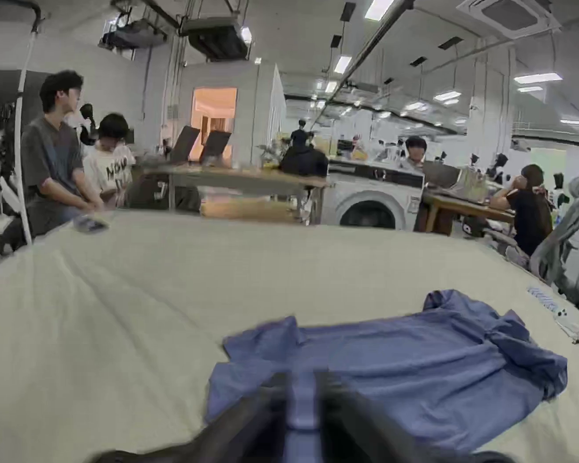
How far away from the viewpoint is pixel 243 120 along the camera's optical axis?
5731 mm

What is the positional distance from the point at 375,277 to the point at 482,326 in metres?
0.270

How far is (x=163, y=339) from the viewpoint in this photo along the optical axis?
0.307 m

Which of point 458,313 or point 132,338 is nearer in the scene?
point 132,338

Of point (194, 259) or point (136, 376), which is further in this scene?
point (194, 259)

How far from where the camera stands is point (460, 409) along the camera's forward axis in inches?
8.61

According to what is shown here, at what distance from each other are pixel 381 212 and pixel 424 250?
672 millimetres

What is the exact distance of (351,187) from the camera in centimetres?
136.3

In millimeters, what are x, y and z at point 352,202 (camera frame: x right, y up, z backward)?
(359, 170, -1406)

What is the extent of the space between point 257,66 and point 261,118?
1355mm

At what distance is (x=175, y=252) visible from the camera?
56.1cm

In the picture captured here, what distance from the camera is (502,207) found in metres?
1.311

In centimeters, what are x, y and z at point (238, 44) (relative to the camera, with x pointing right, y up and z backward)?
(-120.8, 441.2, -482.6)

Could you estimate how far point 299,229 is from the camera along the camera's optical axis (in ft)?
2.689

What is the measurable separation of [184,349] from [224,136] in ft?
4.984

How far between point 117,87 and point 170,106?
143.6 cm

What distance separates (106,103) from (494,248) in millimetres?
6148

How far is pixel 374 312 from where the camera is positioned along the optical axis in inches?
16.86

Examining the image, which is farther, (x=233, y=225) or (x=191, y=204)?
(x=191, y=204)

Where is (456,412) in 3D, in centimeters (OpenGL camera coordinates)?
(21.6, -22.7, -21.7)

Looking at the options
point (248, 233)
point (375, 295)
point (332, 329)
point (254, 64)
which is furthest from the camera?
point (254, 64)

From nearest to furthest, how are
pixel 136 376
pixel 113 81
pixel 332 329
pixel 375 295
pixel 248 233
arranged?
pixel 136 376, pixel 332 329, pixel 375 295, pixel 248 233, pixel 113 81

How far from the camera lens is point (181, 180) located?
1.444 metres
